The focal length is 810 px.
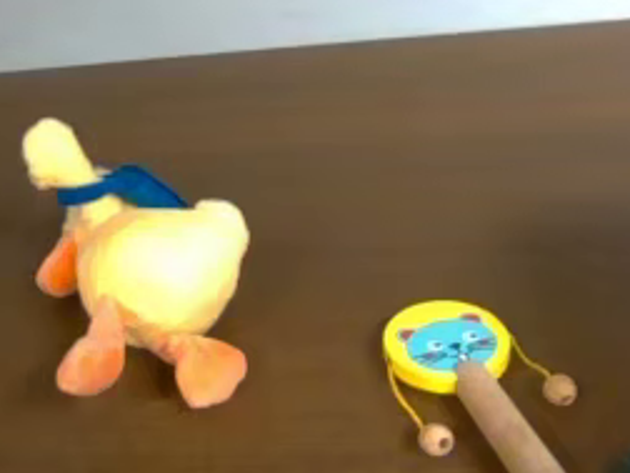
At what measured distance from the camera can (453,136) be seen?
0.493 metres

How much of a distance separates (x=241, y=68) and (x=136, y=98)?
82 mm

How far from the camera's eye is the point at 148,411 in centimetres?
33.2

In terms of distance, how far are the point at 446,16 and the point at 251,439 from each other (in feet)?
1.302

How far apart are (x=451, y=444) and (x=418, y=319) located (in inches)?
2.38

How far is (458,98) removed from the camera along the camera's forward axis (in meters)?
0.532

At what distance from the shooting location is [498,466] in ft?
0.989

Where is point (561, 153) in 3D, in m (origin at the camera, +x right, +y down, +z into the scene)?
(0.135, -0.046, 0.468)

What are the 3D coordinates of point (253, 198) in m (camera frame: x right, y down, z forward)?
(-0.035, -0.021, 0.454)

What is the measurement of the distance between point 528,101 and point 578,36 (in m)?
0.107

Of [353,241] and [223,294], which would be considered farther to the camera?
[353,241]

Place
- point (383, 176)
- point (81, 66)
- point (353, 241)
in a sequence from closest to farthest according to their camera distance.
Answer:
1. point (353, 241)
2. point (383, 176)
3. point (81, 66)

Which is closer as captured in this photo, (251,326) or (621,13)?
(251,326)

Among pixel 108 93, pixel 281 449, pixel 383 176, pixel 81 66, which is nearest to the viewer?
pixel 281 449

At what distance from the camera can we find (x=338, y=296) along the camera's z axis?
0.383 metres

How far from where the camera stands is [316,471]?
303mm

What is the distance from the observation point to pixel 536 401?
1.064 ft

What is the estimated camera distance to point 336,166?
478mm

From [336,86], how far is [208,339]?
0.892ft

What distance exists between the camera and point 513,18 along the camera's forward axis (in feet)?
1.997

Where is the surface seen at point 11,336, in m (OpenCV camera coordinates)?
(-0.145, 0.048, 0.375)

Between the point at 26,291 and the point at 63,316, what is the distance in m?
0.032

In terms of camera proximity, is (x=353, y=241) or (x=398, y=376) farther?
(x=353, y=241)
